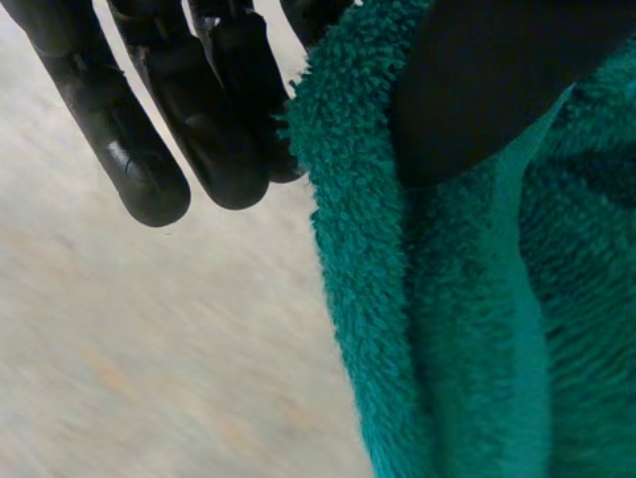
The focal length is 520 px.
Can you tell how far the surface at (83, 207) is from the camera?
roughly 61.2 cm
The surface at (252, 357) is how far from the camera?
roughly 55.3 cm
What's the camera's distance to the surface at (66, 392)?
roughly 55.9 cm
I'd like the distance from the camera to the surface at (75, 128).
roughly 63.9 cm
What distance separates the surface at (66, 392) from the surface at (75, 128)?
roughly 32.2 cm
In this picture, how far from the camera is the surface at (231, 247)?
roughly 58.5 cm
